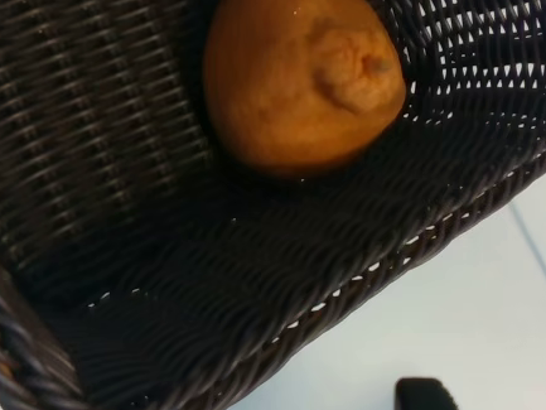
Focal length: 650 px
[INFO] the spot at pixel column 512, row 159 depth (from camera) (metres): 0.261
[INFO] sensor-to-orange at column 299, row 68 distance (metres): 0.253
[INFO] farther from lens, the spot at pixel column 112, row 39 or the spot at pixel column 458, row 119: spot at pixel column 458, row 119
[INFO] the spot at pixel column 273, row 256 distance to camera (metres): 0.240
